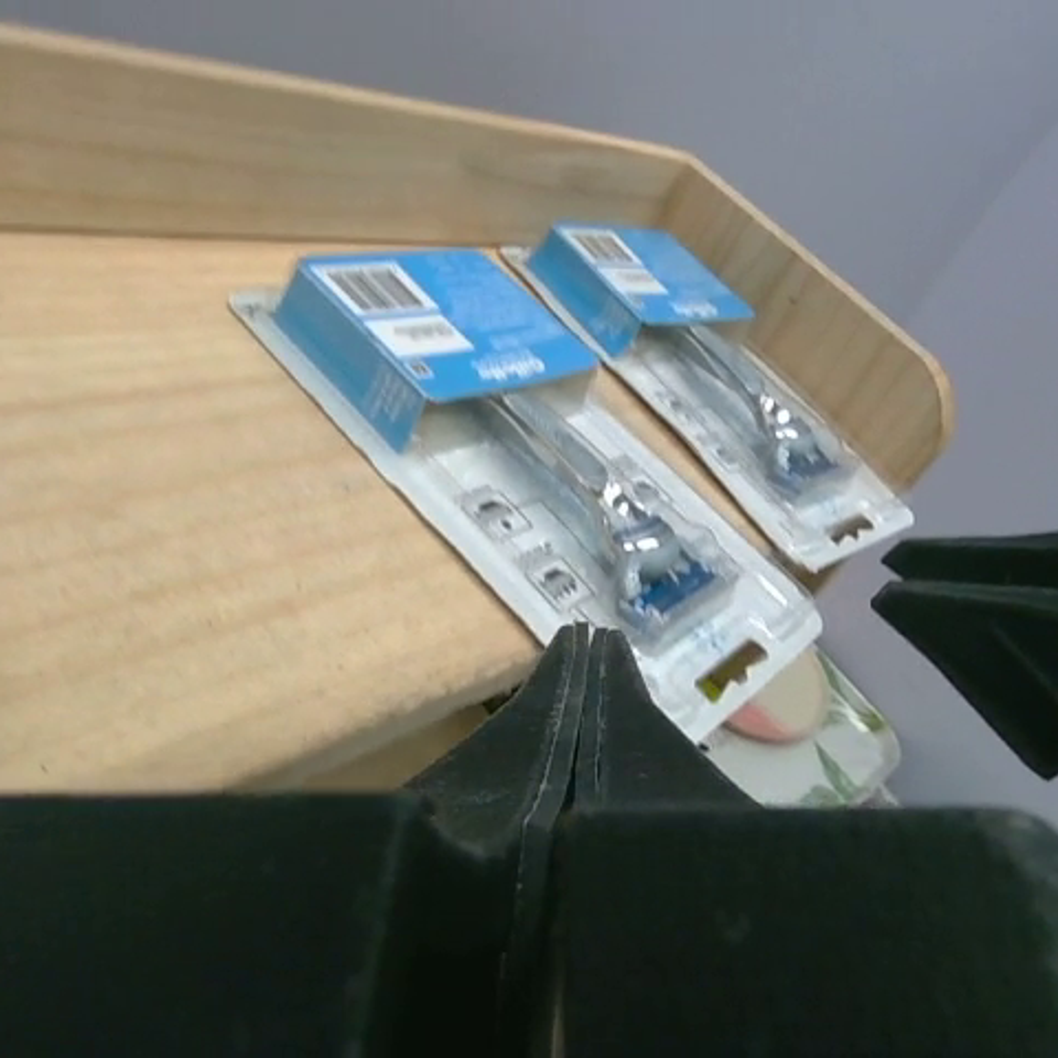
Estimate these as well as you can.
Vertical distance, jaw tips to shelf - 5.9 cm
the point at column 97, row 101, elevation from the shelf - 3.9 cm
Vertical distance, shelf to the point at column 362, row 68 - 2.2 cm
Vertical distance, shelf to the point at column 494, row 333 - 1.7 cm
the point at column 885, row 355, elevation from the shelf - 3.0 cm
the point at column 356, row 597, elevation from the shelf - 0.0 cm
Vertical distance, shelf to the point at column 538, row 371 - 1.6 cm
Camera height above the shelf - 16.7 cm
